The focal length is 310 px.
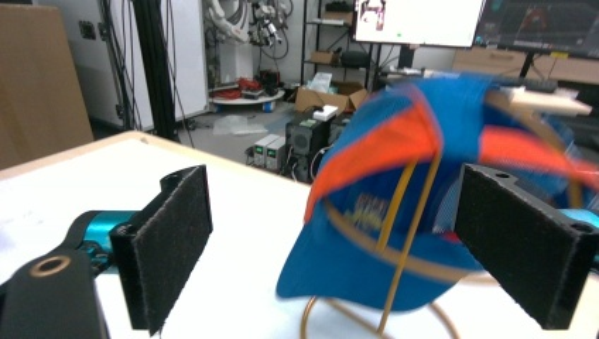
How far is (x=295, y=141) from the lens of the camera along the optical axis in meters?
1.761

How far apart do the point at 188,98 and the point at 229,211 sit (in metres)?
2.228

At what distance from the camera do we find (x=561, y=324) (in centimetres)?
6.5

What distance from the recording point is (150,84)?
141.0cm

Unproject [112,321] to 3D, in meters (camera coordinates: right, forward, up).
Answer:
(-0.189, 0.308, -0.154)

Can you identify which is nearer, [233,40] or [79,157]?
[79,157]

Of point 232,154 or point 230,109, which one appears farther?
point 230,109

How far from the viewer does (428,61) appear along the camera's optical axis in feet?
8.761

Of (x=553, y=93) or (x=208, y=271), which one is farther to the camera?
(x=553, y=93)

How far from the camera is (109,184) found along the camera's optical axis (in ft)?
1.766

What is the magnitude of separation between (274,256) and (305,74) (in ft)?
10.726

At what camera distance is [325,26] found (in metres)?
3.203

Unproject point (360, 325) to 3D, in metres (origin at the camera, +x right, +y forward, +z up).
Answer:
(0.064, 0.319, -0.163)

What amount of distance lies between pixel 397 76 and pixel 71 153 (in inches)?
53.44

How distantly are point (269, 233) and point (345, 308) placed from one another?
154 millimetres

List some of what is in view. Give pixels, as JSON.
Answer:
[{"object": "cap", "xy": [396, 177]}]

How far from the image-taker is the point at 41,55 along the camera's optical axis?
1591 mm

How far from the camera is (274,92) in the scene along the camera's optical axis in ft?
10.775
